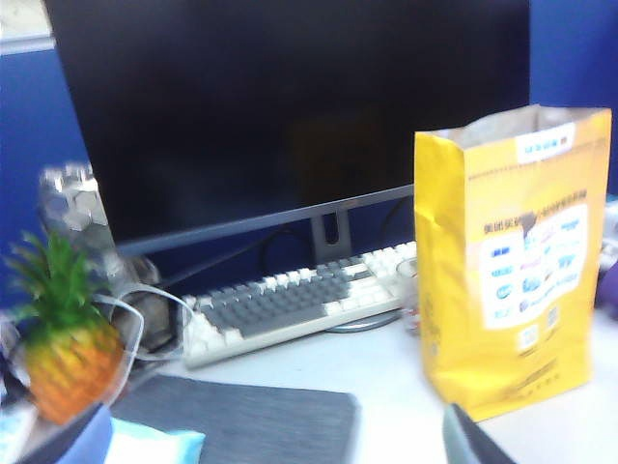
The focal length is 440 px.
- How far must I translate sideways so my jaws align with the bag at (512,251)? Give it in millimeters.
- Centering the tool tip on the bag calls for a sideways translation of 170mm to the right.
- Advance the TCP 100mm along its approach direction: would it remain short of the bag? (Y/N)
- Y
